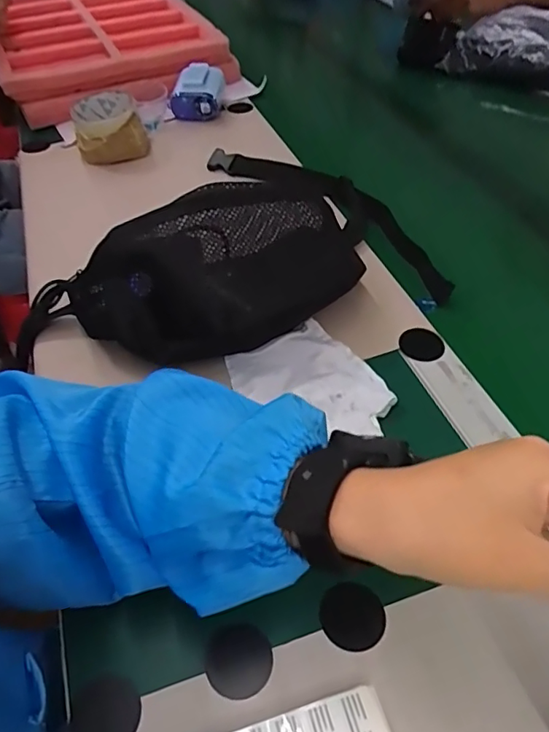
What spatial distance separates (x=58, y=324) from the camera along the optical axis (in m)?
0.474

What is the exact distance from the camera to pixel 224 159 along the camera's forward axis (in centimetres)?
65.9

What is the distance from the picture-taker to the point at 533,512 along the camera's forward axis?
0.644ft

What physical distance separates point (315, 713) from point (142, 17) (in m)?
1.068

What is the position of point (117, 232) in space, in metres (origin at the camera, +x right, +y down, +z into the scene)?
(-0.132, -0.112, 0.428)

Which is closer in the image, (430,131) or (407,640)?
(407,640)

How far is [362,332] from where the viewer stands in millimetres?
472

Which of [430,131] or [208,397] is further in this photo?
[430,131]

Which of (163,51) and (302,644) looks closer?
(302,644)

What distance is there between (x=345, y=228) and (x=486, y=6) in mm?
627

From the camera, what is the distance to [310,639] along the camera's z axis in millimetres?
303

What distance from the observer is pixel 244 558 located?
0.251 m

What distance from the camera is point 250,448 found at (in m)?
0.246

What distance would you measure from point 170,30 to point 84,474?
2.943 feet

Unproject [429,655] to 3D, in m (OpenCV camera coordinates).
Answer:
(0.085, 0.160, 0.290)

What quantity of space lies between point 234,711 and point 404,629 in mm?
104

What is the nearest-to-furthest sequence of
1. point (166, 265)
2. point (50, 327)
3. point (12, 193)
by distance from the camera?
point (166, 265), point (50, 327), point (12, 193)

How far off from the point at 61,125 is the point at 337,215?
48.1cm

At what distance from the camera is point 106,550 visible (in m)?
0.273

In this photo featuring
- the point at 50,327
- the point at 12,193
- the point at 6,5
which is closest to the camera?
the point at 50,327

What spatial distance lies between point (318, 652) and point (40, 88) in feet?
2.705

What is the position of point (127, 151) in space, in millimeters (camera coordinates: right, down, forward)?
(-199, -289, 688)

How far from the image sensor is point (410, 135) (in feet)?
3.217
